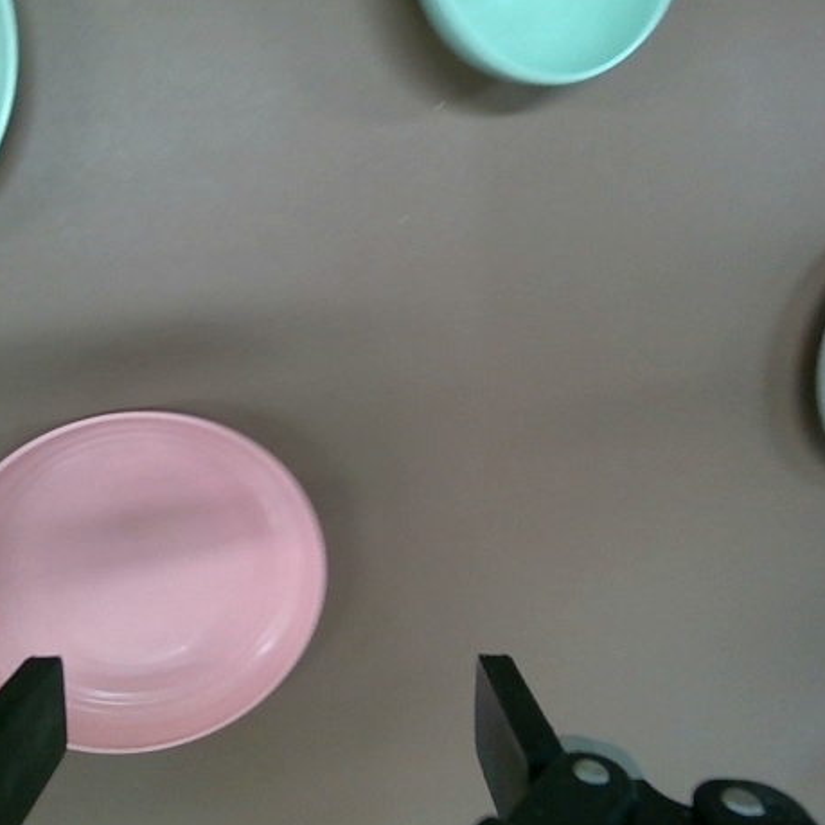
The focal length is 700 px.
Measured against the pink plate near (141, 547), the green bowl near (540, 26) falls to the right in the image.
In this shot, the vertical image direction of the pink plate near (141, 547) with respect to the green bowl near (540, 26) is down.
